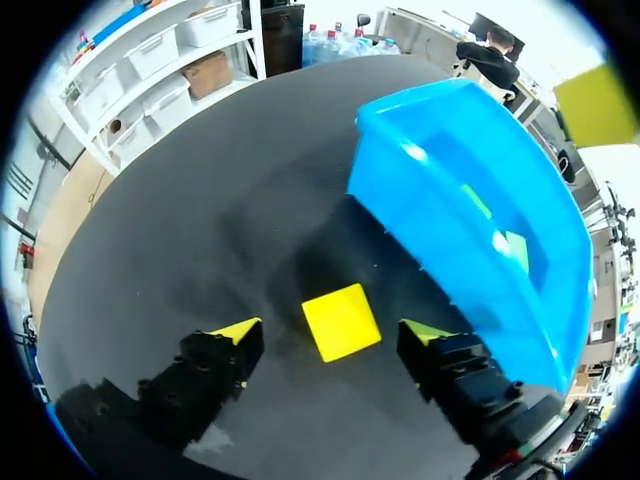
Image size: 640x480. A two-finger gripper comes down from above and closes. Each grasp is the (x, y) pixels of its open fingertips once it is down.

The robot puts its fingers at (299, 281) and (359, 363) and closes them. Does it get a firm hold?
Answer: Yes

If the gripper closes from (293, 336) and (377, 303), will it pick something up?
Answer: Yes

